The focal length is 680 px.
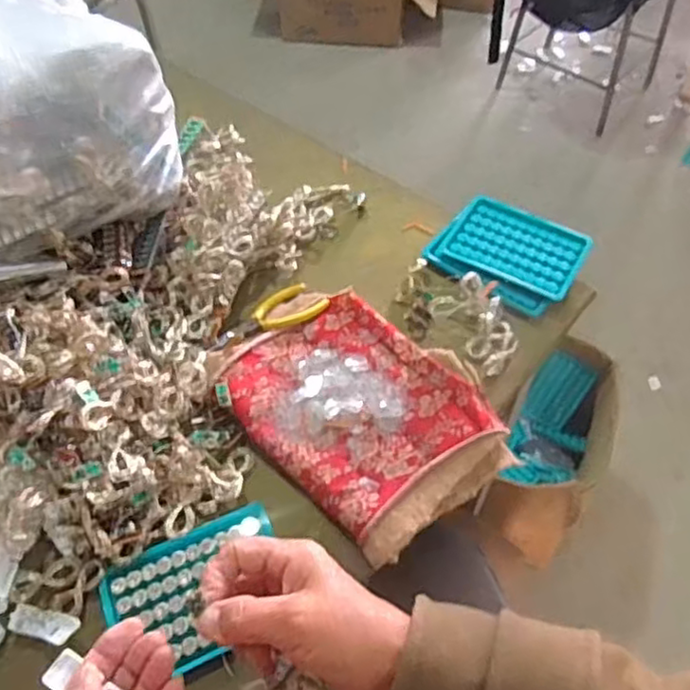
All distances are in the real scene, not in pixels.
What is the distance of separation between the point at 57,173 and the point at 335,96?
5.565 ft

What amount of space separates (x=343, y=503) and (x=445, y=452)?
91 mm

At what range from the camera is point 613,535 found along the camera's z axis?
1228 millimetres

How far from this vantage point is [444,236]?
2.278 ft

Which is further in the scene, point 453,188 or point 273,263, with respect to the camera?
point 453,188

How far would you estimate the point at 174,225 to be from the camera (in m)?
0.690

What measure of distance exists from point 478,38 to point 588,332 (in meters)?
1.071

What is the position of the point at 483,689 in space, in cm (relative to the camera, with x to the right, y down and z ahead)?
(6.9, 17.2, 34.1)

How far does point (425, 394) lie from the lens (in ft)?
1.910

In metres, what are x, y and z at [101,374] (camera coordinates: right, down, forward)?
(-0.193, 0.024, 0.541)

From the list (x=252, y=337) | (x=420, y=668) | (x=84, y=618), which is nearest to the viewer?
(x=420, y=668)

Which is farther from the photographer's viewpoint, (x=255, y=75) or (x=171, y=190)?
(x=255, y=75)

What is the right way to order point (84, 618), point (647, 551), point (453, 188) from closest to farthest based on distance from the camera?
point (84, 618), point (647, 551), point (453, 188)

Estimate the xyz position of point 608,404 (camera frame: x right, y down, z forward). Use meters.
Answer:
(0.425, 0.095, 1.098)

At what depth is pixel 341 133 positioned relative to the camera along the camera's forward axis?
2.175m

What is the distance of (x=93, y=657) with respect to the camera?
380 mm

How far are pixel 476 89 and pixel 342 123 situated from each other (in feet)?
1.392

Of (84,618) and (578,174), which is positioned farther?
(578,174)

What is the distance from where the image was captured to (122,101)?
2.002 ft

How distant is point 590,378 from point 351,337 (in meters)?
0.684

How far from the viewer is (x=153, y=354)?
58.7 centimetres

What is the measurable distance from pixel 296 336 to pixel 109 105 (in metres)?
0.256

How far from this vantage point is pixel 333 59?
7.068 ft
